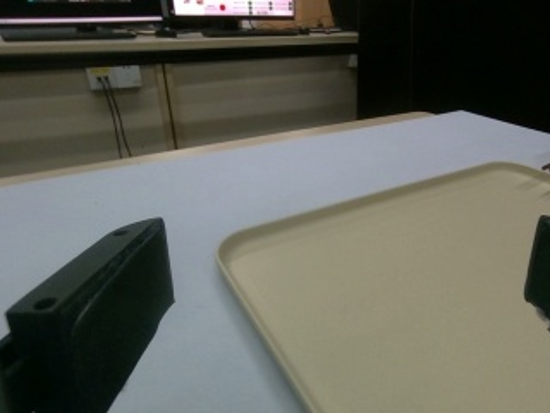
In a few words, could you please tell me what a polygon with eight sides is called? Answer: An octagon
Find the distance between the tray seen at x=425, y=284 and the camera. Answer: 25.7 centimeters
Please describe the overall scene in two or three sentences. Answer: A beige tray with a raised rim rests on a pale, bluish-white table surface, with dark gripper fingers visible at the left and right edges. In the background there is a long desk with lit screens on it, and cables run from a power outlet below. The room looks like an indoor workspace or lab.
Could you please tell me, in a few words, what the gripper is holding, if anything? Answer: Nothing; it's empty.
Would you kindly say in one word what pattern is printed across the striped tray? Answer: Plain
